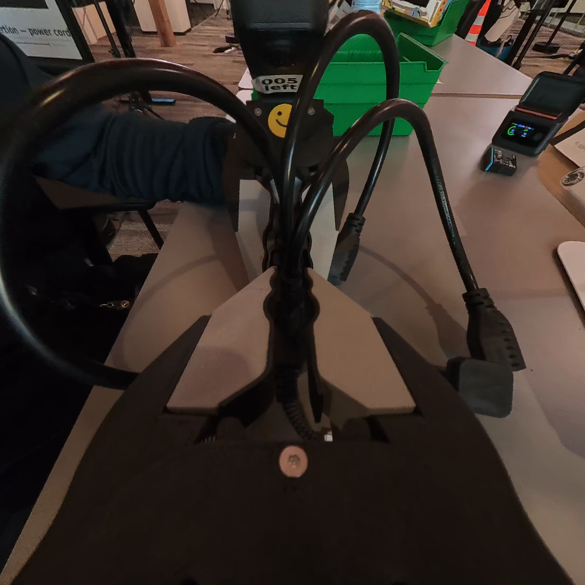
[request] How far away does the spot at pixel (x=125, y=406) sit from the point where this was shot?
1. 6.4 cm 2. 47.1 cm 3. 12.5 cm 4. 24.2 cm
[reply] 1.
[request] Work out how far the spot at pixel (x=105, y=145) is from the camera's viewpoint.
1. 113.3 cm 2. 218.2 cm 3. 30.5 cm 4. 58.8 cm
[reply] 3.
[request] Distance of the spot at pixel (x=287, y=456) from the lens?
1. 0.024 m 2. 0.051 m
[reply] 2.
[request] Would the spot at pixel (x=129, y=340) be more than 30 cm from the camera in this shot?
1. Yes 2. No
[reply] 2.
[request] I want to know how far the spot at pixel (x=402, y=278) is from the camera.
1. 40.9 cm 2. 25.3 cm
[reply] 2.
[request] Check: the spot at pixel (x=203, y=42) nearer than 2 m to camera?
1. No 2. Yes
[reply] 1.
